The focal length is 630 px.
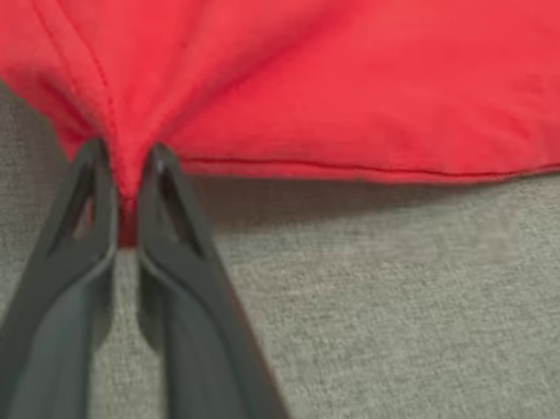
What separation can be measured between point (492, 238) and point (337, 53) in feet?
0.26

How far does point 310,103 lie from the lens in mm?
197

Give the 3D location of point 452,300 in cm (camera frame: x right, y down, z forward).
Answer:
(4.9, 2.6, 21.0)

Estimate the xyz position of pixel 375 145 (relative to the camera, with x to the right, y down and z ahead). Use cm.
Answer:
(2.8, -2.0, 20.4)

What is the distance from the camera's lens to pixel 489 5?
0.29 m

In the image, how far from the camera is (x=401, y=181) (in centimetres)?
21.1

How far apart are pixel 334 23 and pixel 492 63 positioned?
7.2 cm

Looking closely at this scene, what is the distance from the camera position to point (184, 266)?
3.13 inches

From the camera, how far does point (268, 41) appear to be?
0.642 ft

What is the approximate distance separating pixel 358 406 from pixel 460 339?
0.04 metres

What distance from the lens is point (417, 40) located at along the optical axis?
0.25m

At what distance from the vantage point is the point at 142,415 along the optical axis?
0.476 ft

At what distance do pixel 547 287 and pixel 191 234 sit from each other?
177 mm

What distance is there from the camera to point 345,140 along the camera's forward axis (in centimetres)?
19.7

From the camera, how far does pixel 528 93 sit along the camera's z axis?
0.27m

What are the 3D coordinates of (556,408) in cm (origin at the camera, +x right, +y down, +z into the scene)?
(7.8, 5.7, 21.4)

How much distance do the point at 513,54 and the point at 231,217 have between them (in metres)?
0.16

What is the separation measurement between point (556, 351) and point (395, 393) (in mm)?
66
